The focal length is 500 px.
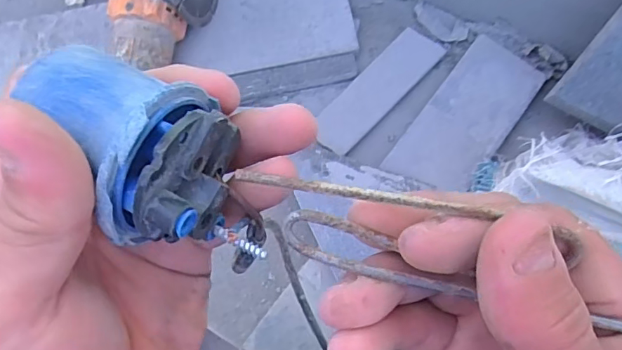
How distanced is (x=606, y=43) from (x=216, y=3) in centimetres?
42.2

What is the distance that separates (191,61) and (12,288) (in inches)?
19.91

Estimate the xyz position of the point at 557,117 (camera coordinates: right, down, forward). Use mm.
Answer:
(287, -67, 581)

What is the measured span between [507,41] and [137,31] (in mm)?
417

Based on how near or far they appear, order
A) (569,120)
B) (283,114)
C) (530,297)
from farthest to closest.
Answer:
(569,120) → (283,114) → (530,297)

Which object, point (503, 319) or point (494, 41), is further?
point (494, 41)

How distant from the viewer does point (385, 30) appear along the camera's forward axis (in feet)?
2.033

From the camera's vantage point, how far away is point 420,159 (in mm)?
560

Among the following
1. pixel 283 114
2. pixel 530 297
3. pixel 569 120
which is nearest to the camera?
pixel 530 297

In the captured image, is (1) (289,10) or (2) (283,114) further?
(1) (289,10)

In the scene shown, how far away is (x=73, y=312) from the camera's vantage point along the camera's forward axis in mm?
134

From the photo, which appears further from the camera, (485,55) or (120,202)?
(485,55)

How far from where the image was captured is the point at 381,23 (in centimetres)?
62.4

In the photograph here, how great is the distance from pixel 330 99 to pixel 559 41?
0.263 metres

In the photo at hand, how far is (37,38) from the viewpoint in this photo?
2.013 ft

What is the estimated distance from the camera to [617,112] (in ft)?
1.650

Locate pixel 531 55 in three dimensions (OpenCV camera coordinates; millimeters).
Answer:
(257, -138, 585)

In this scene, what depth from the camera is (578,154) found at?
494 mm

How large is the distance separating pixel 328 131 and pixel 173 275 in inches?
16.55

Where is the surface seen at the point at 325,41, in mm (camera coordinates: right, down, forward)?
(17, -157, 598)

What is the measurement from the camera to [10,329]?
0.404ft

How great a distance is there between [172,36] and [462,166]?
1.141 ft

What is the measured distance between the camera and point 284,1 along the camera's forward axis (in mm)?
613
